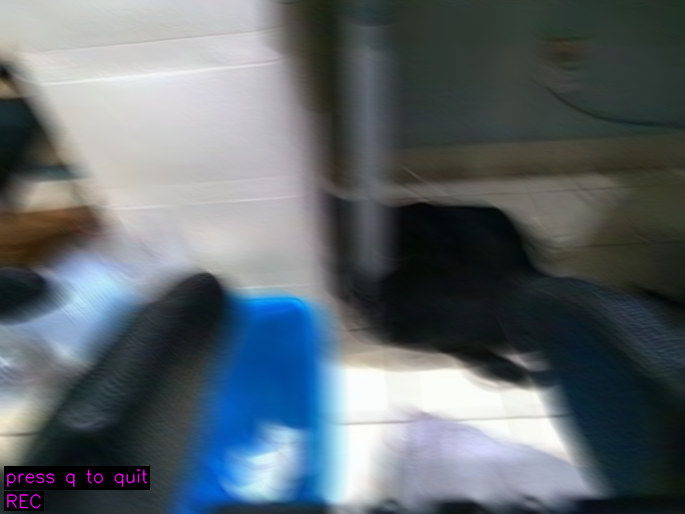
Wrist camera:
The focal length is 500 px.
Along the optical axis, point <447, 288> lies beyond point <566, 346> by 767 millimeters.
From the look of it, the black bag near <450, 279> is 859 millimeters from the camera.
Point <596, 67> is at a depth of 976 millimeters.
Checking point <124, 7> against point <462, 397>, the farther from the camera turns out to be point <462, 397>.
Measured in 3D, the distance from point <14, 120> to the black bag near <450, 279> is 770 millimeters.
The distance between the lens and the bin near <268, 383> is 732 millimeters.
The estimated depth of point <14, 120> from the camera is 808 millimeters.
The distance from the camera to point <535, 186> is 1135 millimeters.
